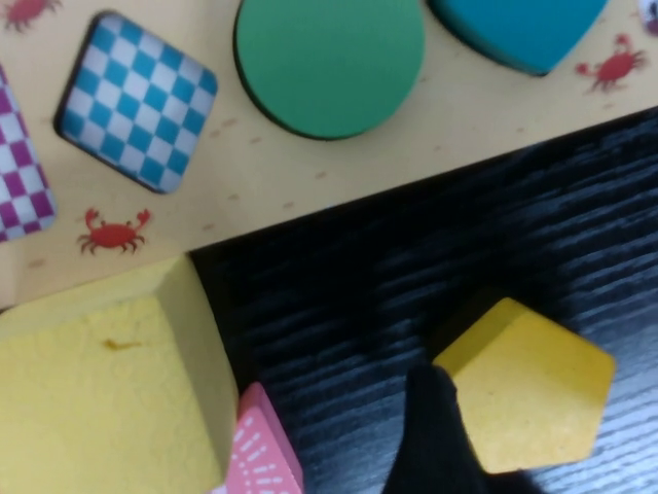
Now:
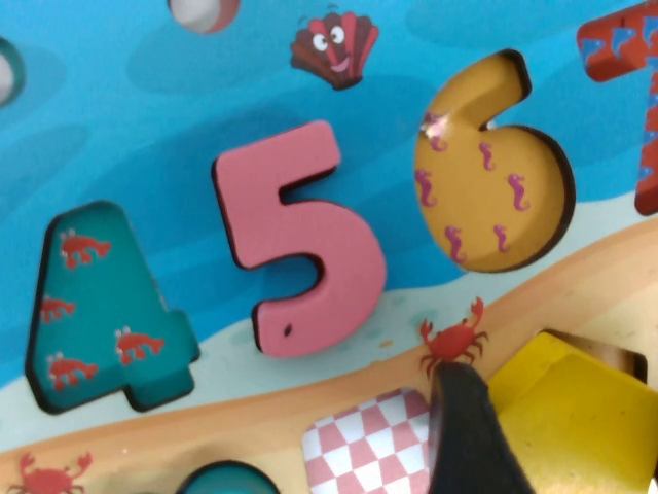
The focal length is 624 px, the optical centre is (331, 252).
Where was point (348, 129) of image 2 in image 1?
out of view
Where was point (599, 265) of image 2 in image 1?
out of view
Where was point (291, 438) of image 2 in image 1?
out of view
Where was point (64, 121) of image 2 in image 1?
out of view
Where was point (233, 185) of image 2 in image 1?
out of view
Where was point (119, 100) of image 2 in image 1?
out of view
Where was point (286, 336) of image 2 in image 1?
out of view
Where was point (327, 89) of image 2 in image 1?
out of view
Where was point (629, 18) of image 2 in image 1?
out of view
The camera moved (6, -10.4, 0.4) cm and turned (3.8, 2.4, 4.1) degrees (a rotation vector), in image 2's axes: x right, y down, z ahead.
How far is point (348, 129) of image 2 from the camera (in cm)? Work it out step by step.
Match in image 1: out of view, so can't triangulate
Depth ≈ 11.5 cm
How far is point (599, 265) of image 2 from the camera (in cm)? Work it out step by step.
Match in image 1: out of view, so can't triangulate
Depth ≈ 12.4 cm
